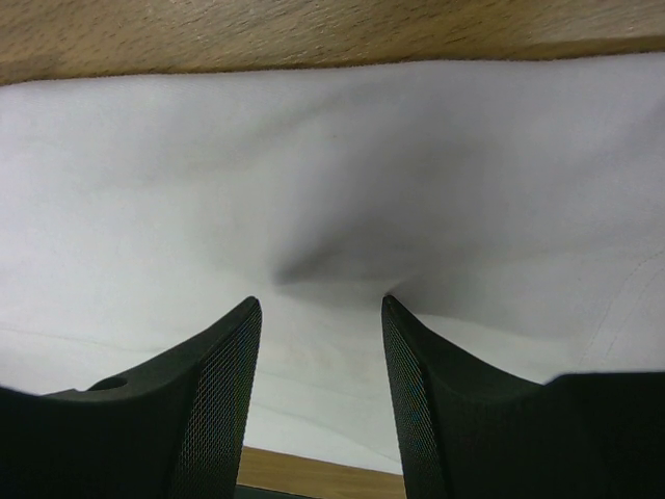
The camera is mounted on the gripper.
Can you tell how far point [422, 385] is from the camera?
approximately 3.2 inches

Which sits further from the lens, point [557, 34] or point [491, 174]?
point [491, 174]

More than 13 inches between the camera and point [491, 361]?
nope

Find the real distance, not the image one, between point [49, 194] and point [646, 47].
approximately 7.9 inches

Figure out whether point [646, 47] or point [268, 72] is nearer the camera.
point [646, 47]

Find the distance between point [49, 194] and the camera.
approximately 6.5 inches

